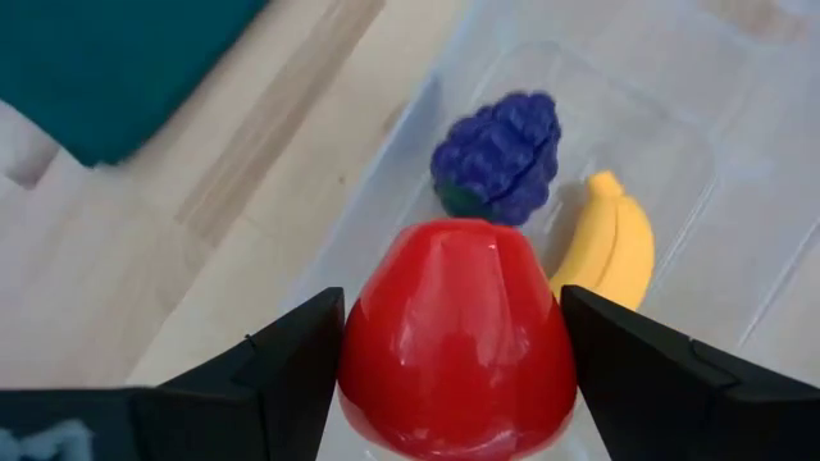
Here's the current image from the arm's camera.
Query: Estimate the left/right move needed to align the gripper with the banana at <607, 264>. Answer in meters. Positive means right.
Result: 0.07
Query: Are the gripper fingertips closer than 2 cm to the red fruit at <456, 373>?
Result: nope
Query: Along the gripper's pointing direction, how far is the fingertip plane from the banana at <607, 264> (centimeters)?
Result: 5
